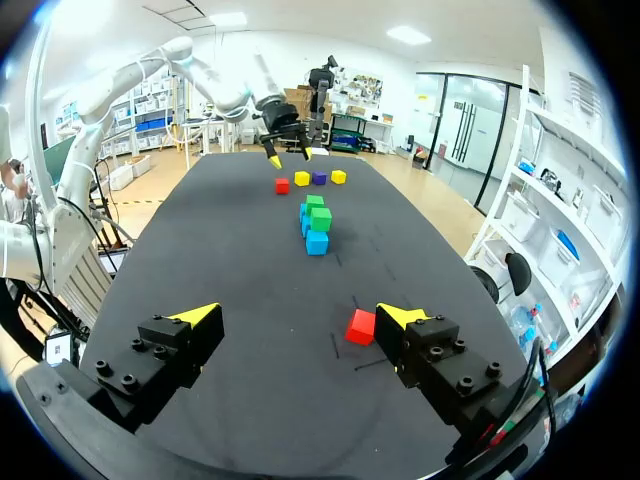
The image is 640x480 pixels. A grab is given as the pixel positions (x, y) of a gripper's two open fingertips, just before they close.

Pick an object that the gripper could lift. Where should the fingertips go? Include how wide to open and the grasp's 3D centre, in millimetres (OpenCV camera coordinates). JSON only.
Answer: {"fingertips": [[301, 230], [335, 232]], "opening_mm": 56, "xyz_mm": [21, -2, 352]}

